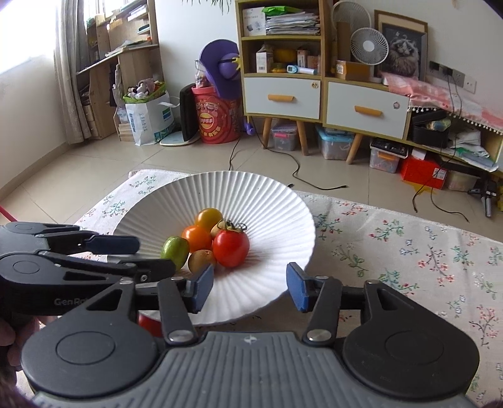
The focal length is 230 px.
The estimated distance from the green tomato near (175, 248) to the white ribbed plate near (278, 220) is 107 millimeters.
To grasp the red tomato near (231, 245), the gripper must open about 33 millimeters.
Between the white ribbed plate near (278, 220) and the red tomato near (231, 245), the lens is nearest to the red tomato.
